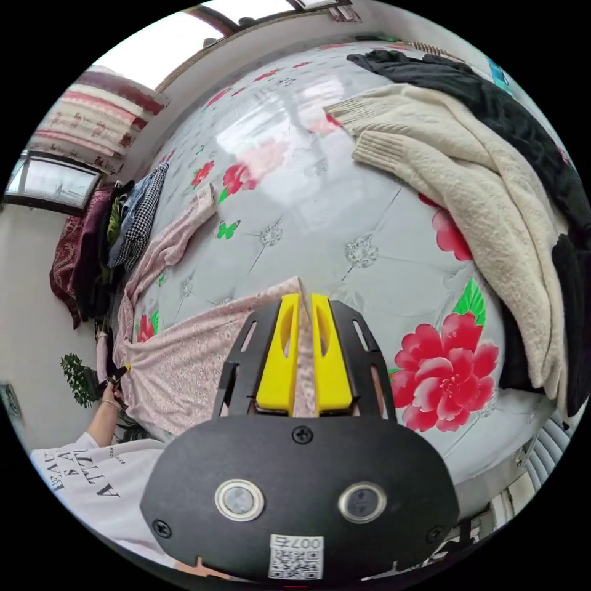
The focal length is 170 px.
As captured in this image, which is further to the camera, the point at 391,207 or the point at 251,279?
the point at 251,279

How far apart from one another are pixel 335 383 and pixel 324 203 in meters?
0.172

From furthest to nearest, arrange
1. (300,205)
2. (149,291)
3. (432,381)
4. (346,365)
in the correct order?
(149,291) → (300,205) → (432,381) → (346,365)

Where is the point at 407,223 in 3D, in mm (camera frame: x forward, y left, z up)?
(131, -103, 72)

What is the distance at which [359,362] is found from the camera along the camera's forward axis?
7.1 cm

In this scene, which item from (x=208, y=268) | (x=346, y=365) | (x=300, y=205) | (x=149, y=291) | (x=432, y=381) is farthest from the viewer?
(x=149, y=291)

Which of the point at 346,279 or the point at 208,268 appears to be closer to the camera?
the point at 346,279

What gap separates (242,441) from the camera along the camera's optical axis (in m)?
0.042

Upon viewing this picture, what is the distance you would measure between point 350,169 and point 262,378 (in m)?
0.215

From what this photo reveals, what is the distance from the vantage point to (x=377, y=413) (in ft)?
0.173

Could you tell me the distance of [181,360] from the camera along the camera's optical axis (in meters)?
0.240

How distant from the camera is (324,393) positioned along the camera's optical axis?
0.061 meters

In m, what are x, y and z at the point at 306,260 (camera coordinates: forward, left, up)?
(0.169, -0.010, 0.040)

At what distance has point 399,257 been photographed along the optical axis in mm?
134

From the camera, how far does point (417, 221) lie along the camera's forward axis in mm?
127

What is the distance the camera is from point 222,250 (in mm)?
220

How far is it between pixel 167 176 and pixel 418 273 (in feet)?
2.415

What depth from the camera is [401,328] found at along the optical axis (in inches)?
5.08

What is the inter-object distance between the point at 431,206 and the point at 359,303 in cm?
12.2

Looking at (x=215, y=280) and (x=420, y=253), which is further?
(x=215, y=280)

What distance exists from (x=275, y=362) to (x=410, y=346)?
0.118 metres

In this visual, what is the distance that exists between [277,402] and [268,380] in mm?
11

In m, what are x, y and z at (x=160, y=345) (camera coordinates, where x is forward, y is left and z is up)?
(0.262, 0.258, -0.083)
